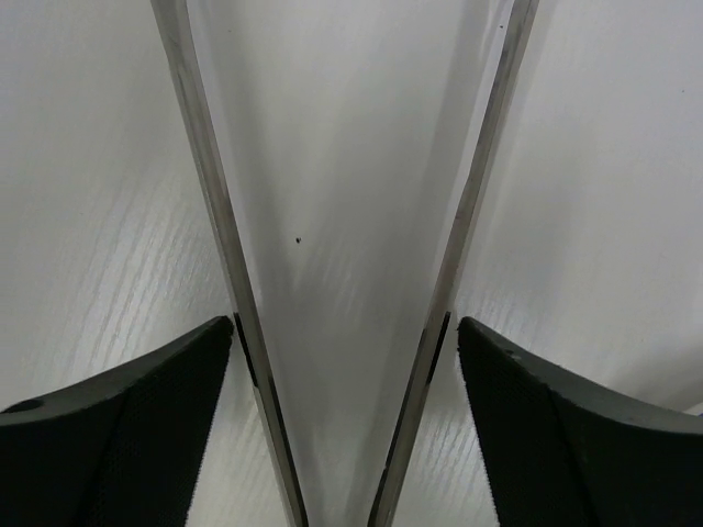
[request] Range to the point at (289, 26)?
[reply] ~5.6 inches
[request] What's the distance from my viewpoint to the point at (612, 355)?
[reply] ~6.1 inches
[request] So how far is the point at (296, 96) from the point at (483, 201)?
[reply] ~2.9 inches
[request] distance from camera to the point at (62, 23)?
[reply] ~5.5 inches
